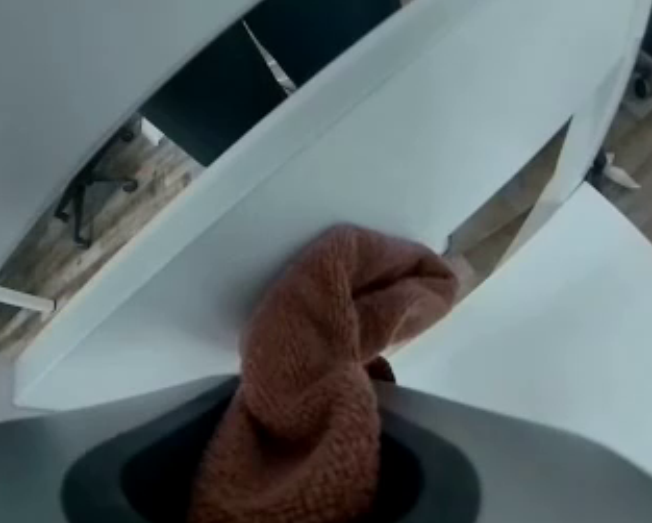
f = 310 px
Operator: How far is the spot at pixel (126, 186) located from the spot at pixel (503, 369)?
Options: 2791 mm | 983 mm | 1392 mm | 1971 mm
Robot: 1392 mm
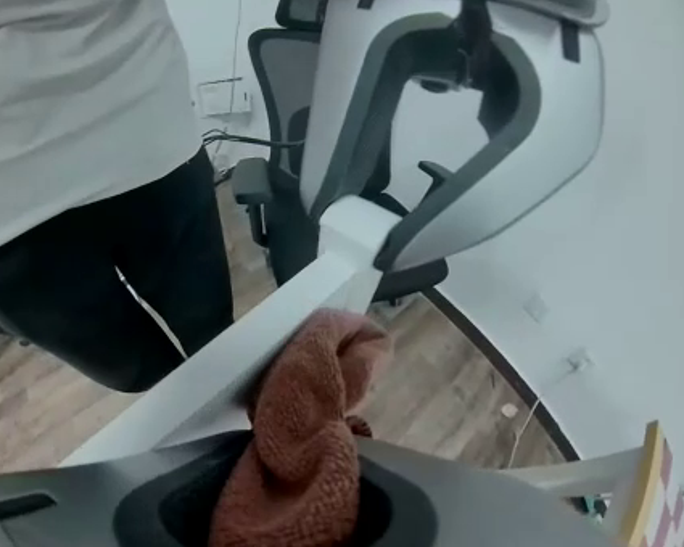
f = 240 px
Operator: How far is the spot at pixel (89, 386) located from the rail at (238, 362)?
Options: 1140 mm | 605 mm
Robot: 1140 mm
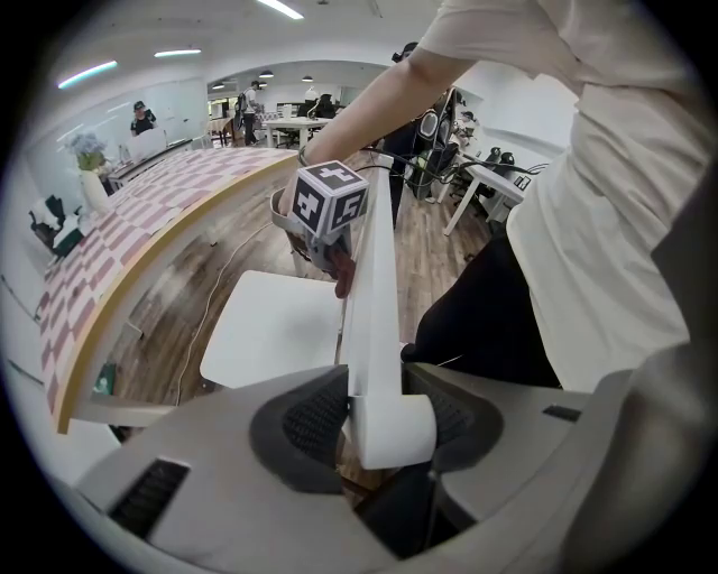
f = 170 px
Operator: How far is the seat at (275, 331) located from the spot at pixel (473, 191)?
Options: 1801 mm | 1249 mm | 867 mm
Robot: 1801 mm
